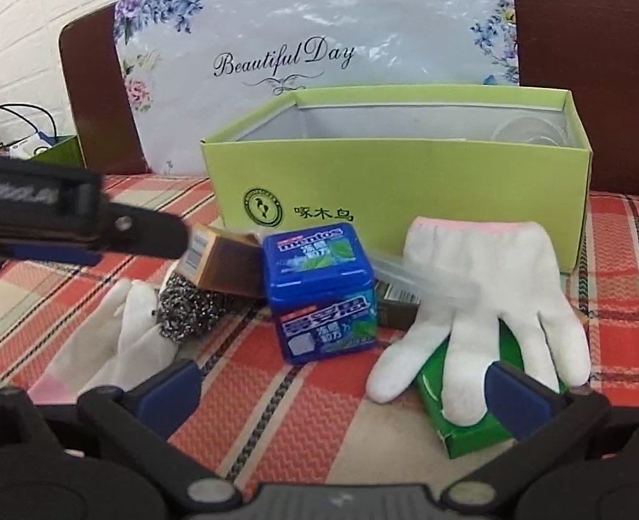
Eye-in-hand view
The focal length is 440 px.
> Please estimate how far point (569, 205) lies from point (486, 395). Report lengths in metres.
about 0.170 m
> What is the depth value of point (312, 343)? Report lengths in metres.
about 0.236 m
> Need depth of point (569, 205) from the camera. Report lengths in metres.
about 0.236 m
> How far does point (300, 163) lie from the point of view of this shot? Report lengths in metres.
about 0.303 m
